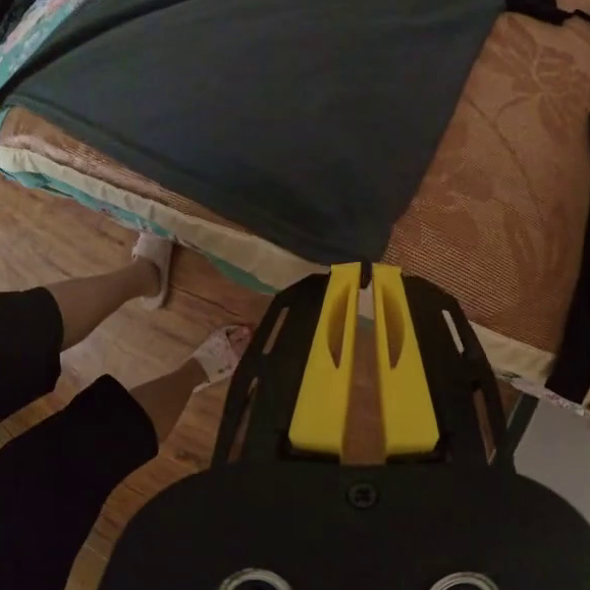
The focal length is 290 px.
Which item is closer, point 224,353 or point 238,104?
point 238,104

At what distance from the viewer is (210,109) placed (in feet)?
0.78

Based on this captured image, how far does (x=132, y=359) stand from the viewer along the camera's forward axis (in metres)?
0.93

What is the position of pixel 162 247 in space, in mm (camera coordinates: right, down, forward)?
(-414, -139, 847)

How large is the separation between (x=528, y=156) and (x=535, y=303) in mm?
156

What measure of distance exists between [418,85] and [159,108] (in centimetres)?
26.2

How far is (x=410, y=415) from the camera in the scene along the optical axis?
63 mm

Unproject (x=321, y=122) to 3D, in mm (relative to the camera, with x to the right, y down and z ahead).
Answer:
(18, -154, 228)

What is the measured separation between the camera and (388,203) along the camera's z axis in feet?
0.73

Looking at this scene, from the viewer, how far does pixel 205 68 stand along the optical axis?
0.788 ft

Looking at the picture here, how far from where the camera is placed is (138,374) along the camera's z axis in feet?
3.04

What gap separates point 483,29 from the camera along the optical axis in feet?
0.65

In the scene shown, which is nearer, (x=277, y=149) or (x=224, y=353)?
(x=277, y=149)

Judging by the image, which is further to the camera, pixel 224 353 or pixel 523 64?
pixel 224 353

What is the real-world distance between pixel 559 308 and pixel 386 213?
21.2 cm

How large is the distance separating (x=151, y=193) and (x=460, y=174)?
0.29 m

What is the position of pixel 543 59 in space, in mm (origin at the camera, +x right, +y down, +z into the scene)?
(301, -304, 189)

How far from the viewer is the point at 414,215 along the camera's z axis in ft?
0.73

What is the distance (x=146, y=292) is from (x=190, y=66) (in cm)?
69.4

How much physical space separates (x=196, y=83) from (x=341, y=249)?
229 mm

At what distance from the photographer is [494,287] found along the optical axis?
216 mm
